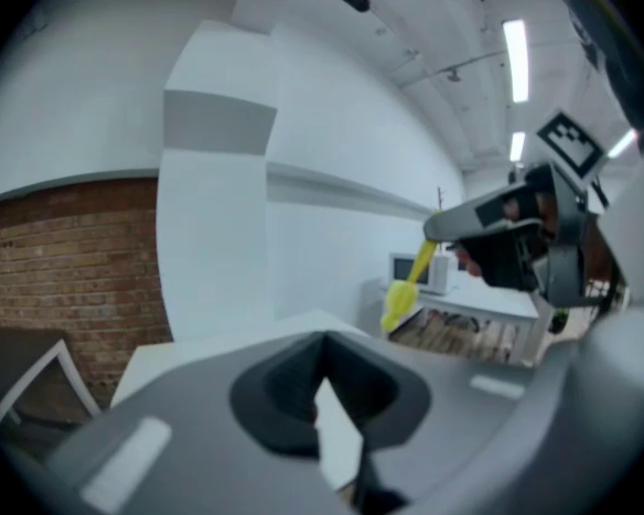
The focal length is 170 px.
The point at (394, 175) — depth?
I'd estimate 47.6 in.

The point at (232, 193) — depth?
I'd estimate 21.4 in.

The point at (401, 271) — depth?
I'd estimate 42.6 in.

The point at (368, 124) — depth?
I'd estimate 40.0 in.

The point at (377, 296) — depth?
I'd estimate 55.1 in.

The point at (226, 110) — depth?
I'd estimate 15.5 in.

